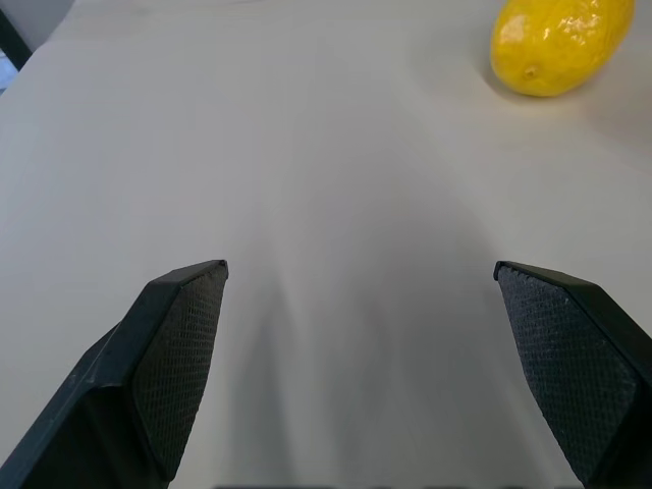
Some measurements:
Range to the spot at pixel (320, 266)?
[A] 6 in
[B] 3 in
[A]
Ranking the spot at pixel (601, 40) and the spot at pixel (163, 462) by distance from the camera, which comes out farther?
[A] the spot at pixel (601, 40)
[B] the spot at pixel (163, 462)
[A]
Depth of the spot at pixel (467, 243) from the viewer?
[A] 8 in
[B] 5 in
[B]
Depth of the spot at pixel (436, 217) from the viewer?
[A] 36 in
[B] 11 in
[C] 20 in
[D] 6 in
[D]
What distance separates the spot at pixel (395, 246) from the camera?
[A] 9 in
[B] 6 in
[B]
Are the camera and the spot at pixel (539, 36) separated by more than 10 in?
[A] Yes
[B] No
[B]
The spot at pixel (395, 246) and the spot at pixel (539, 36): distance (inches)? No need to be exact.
5 in
